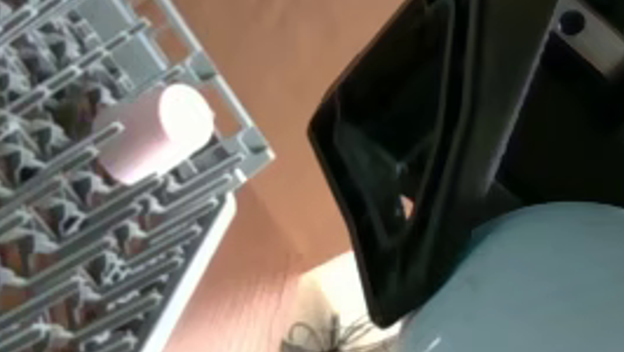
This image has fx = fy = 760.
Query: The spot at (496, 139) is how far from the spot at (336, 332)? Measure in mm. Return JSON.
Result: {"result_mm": 3007}
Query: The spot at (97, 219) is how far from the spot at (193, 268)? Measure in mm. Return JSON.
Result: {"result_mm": 112}
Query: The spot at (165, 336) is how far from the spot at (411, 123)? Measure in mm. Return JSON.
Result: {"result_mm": 525}
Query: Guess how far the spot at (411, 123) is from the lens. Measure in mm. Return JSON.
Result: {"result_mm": 163}
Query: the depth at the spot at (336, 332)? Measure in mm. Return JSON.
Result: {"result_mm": 3063}
